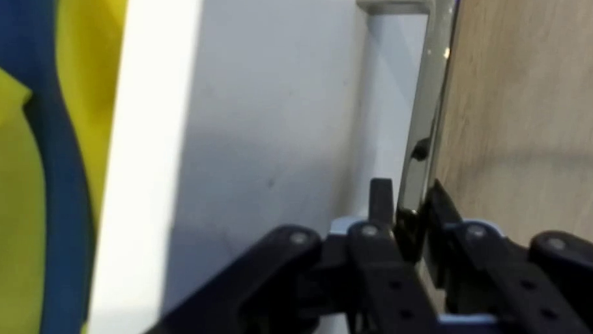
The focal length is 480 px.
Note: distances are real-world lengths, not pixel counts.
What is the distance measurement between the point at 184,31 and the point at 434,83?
0.265 ft

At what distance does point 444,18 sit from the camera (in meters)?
0.148

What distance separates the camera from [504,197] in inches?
34.16

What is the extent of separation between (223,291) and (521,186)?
0.862 metres

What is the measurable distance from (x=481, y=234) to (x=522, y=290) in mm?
31

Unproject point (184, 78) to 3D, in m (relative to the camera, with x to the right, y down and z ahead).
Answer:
(-0.025, -0.020, 0.108)

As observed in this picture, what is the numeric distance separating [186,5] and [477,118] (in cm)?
86.4

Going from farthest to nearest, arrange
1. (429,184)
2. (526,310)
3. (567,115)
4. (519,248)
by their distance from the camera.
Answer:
(567,115) > (429,184) > (519,248) > (526,310)

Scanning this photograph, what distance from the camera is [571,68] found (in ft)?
2.668

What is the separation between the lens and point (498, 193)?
87.3 centimetres

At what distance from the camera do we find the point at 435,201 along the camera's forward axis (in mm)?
146

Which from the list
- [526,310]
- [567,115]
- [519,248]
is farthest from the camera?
[567,115]

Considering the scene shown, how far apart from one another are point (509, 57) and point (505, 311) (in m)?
0.875

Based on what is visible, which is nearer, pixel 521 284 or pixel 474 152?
pixel 521 284

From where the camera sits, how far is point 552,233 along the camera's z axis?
12.3 centimetres

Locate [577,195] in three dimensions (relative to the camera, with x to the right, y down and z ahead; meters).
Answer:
(0.484, 0.049, 0.811)

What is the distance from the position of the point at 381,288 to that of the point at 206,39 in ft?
0.222

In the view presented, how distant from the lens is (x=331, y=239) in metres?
0.128

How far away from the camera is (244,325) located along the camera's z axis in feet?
0.310

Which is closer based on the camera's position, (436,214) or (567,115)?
(436,214)

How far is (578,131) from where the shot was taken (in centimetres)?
80.9

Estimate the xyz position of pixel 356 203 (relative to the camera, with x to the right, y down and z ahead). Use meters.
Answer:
(0.025, 0.015, 0.199)

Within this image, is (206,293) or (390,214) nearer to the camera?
(206,293)
